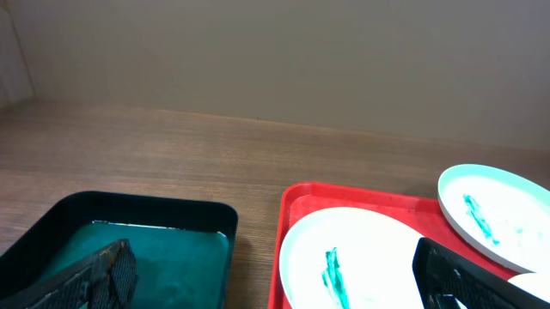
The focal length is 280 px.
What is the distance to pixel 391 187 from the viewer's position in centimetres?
44.6

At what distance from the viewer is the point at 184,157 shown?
0.460m

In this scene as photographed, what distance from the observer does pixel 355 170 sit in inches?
18.88

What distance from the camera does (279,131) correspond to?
0.581 metres

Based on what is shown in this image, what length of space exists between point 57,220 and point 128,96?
1.322ft

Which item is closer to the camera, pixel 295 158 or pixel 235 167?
pixel 235 167

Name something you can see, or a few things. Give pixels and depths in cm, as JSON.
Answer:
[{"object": "tray", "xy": [344, 196], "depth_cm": 39.8}]

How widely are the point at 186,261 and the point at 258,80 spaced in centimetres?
40.3

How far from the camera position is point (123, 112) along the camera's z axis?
23.19 inches

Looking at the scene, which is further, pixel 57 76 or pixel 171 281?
pixel 57 76

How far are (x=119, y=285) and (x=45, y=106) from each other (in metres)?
0.669

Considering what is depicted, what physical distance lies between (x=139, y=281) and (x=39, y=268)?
0.093 metres

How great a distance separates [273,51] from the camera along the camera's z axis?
55.1 centimetres

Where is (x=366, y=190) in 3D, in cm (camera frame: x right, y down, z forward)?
(13.1, 5.0, 40.0)

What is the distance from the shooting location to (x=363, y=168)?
48.8 cm

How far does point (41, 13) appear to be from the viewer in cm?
52.8

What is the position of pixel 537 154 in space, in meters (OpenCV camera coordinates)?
(0.586, -0.001, 0.617)

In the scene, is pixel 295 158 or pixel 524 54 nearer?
pixel 295 158
